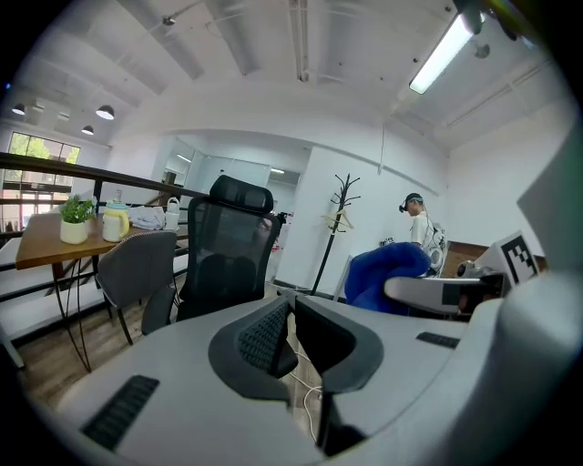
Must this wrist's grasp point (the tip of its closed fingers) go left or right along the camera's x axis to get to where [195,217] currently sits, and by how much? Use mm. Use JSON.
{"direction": "left", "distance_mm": 488}

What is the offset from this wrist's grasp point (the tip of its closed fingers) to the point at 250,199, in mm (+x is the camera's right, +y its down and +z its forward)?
(-239, -236, 668)

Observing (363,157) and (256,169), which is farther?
(256,169)

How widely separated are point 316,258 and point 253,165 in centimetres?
339.4

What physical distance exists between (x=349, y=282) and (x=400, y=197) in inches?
90.09

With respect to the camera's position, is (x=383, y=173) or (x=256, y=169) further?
(x=256, y=169)

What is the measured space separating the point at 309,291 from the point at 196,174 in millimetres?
4815

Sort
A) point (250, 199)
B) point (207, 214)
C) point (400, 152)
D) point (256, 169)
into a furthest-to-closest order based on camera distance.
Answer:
point (256, 169), point (400, 152), point (250, 199), point (207, 214)

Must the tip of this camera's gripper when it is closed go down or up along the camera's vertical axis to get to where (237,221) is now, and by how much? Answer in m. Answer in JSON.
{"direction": "up", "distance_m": 0.106}

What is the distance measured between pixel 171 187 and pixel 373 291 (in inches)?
66.42

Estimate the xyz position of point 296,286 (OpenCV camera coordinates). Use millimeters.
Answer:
(92, 837, 1982)

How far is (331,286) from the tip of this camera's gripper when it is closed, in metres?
2.056

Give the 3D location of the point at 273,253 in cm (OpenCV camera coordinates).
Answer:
(-25.6, 34.9, 207.9)

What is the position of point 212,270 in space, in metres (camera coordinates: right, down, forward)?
(-0.417, 0.215, 0.666)

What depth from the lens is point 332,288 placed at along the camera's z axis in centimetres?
191.9

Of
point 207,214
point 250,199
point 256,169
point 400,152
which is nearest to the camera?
point 207,214

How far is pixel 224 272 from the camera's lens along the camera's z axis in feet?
2.311

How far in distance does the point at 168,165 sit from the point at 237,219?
162.65 inches

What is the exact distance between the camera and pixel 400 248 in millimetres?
124

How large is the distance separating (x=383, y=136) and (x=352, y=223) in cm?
149.6

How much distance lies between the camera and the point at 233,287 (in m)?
0.733

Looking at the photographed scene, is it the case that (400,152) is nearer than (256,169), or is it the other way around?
(400,152)

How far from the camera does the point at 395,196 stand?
1.720 metres

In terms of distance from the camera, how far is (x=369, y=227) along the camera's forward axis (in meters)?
1.799

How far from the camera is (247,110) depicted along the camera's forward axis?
1802 mm

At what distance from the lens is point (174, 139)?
2.602 meters

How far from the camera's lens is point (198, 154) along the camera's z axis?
3616 mm
